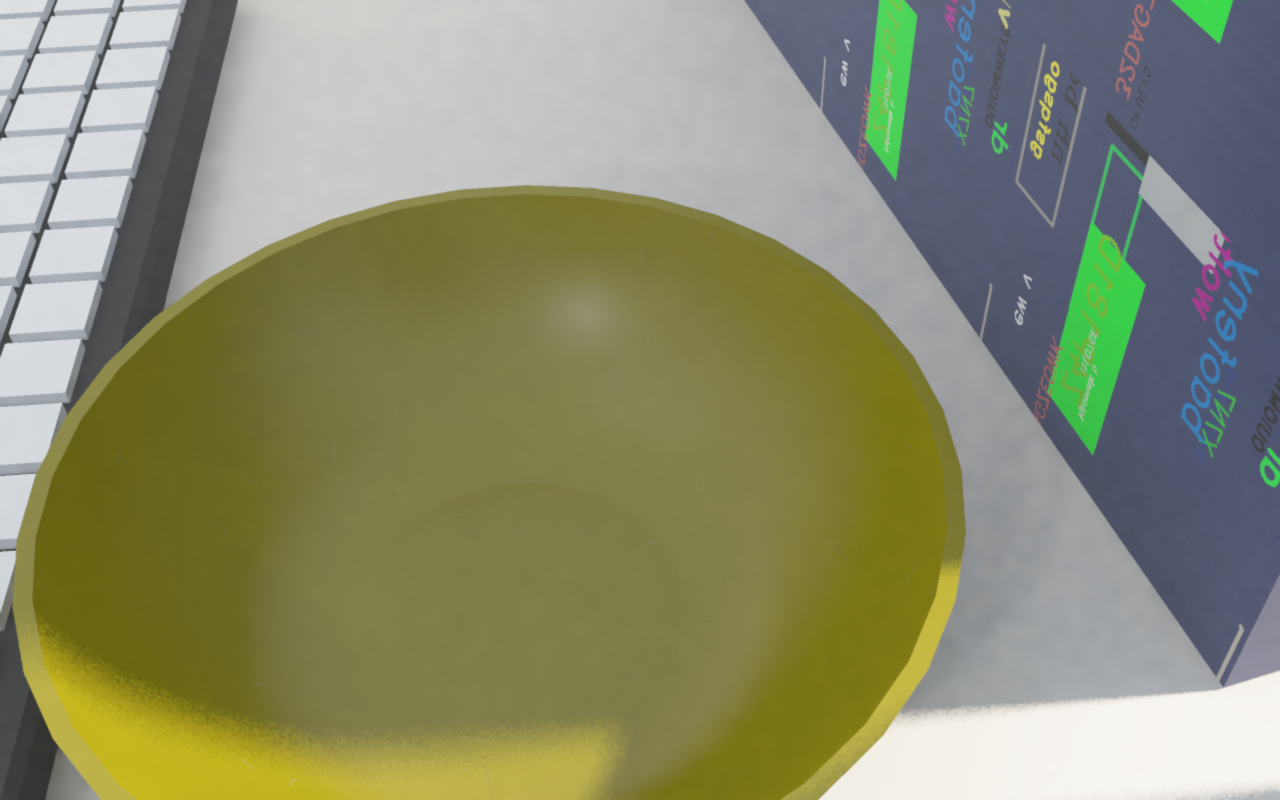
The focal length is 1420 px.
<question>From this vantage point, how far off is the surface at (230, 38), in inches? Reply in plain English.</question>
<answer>The picture puts the surface at (230, 38) at a depth of 16 inches.</answer>
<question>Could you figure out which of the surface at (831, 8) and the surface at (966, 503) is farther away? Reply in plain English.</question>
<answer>Ranking the surface at (831, 8) and the surface at (966, 503) by depth, the farther comes out as the surface at (831, 8).</answer>
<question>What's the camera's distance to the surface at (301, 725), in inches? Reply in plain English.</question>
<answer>The surface at (301, 725) is at a depth of 10 inches.</answer>
